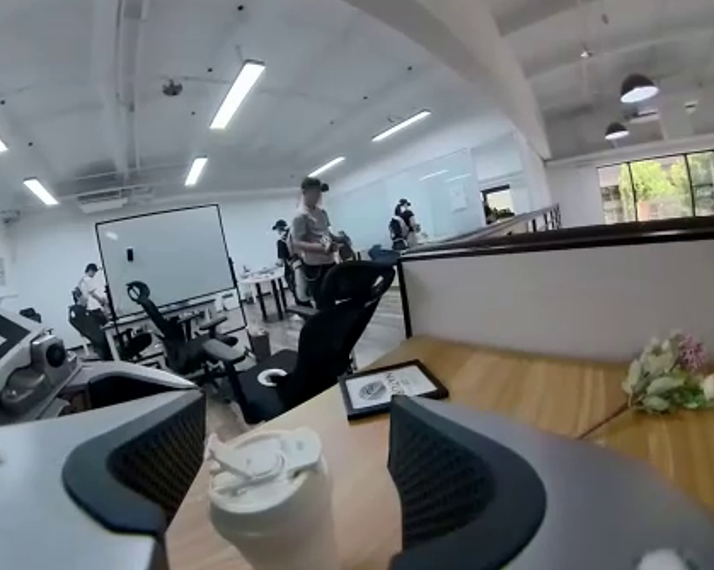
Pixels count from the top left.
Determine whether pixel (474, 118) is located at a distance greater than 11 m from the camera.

Nope

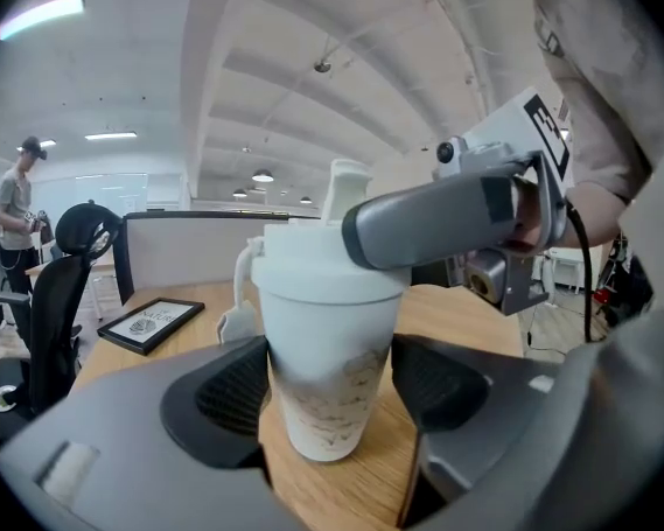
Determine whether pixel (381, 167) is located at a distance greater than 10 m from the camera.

Nope

